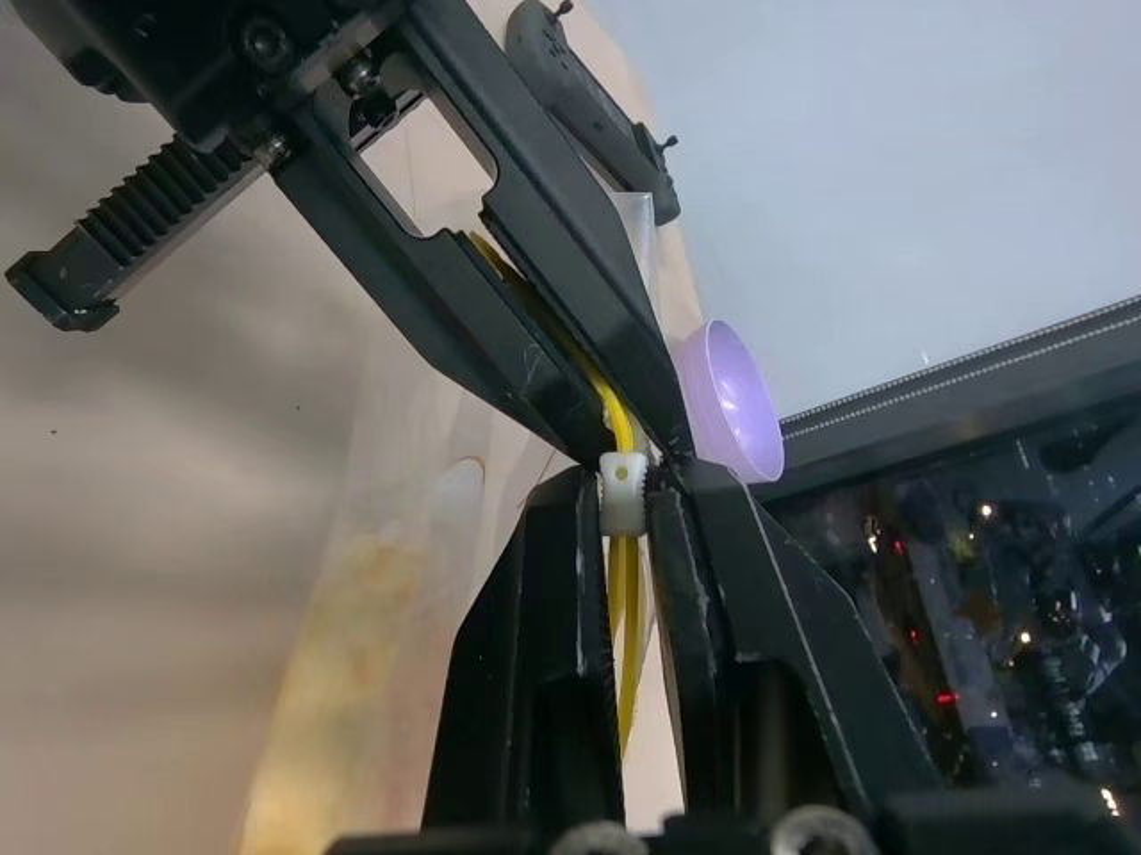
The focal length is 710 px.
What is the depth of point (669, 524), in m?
0.08
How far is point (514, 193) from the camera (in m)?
0.10
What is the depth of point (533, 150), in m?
0.10
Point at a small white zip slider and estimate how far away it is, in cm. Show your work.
Position in the image: (621, 494)
Edges: (623, 453), (623, 535)
Size in pixels = 535 − 453 = 82 px
True size ≈ 1.0 cm
Distance = focal length × true size / size in pixels = 710 × 1.0 / 82 = 8.7 cm
